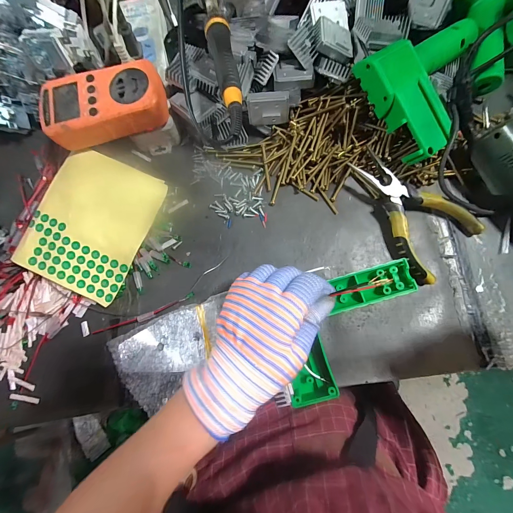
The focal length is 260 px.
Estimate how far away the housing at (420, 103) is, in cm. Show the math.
Opposite edges: (362, 89), (477, 27)
Actual span ≈ 13.5 cm
Apparent span = √((477 - 362)² + (89 - 27)²) = 131 px
Distance = focal length · actual span / apparent span = 260 · 13.5 / 131 = 26.8 cm
